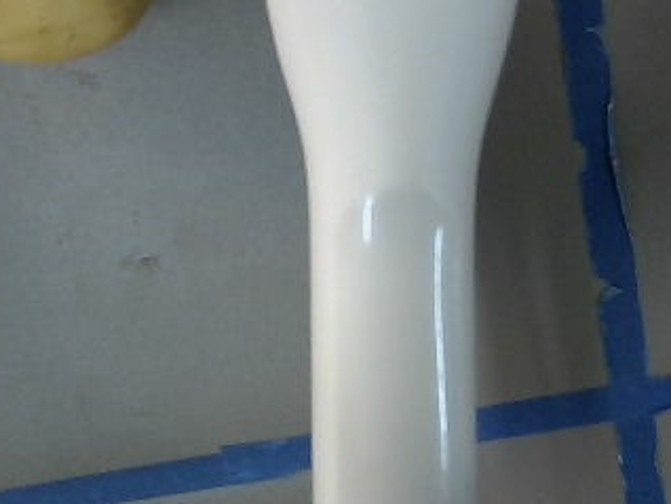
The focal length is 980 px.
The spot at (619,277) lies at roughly 0.226 m from the camera.
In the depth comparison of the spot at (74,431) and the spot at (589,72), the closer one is the spot at (589,72).
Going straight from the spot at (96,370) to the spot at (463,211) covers 0.128 m.
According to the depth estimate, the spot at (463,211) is 0.141 m from the camera.
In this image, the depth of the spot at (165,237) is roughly 0.225 m.
